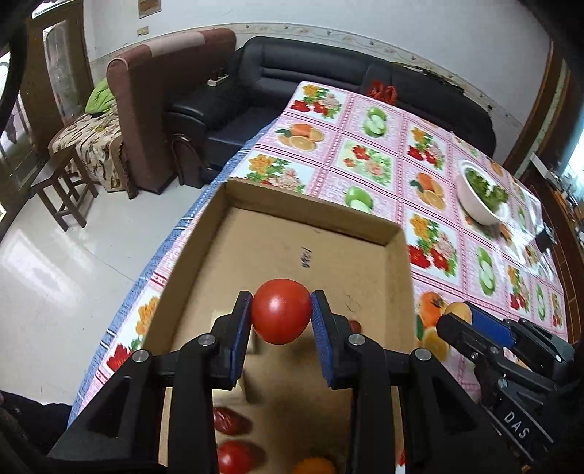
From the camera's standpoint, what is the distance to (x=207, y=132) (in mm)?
1026

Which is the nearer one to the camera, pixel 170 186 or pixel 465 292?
pixel 465 292

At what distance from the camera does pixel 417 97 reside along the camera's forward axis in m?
0.966

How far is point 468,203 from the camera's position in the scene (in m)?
0.294

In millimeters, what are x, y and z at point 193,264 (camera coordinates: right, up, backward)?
(-81, -23, -195)

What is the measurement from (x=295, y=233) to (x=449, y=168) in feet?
1.273

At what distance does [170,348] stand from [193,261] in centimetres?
8.3

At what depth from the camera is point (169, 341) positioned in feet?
0.527

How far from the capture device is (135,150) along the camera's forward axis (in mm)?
1006

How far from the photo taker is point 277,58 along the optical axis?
1.075 m

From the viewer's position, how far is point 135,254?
3.449ft

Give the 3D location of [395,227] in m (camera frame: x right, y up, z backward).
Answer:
(0.127, 0.013, -0.228)

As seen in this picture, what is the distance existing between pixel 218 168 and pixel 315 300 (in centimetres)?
118.7

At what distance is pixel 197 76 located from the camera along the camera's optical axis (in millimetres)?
1047

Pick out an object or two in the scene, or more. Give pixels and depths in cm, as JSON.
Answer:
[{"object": "box", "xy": [310, 210], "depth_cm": 23.8}, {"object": "tomato", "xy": [280, 310], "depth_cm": 10.3}]

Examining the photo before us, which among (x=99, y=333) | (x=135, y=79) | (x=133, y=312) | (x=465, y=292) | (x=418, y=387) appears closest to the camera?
(x=418, y=387)

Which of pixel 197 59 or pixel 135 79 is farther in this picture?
pixel 197 59

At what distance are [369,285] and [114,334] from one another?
26.7 centimetres
